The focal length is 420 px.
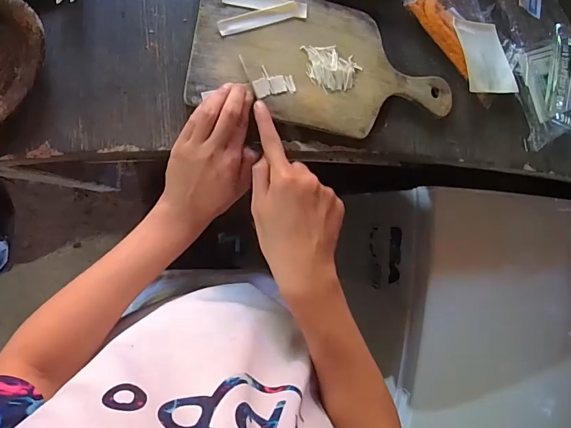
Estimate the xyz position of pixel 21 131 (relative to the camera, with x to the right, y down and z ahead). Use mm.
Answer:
(-294, -103, 408)

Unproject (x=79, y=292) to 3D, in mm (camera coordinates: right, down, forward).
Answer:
(-201, 77, 376)

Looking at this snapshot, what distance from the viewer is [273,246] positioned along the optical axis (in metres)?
0.392

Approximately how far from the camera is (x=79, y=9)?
1.363 ft

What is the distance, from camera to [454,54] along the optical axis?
504 millimetres

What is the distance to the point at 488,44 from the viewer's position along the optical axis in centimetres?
51.6

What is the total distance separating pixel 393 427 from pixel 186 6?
51.1 centimetres

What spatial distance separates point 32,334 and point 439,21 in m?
0.599

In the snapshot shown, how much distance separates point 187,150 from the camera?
1.373 feet

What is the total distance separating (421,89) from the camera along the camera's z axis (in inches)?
19.33

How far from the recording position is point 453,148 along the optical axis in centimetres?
51.8

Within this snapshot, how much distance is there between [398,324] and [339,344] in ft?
1.166

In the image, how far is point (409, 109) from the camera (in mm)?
500

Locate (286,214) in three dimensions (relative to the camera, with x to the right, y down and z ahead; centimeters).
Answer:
(0.1, 0.1, 38.1)

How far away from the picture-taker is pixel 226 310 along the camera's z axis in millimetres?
412
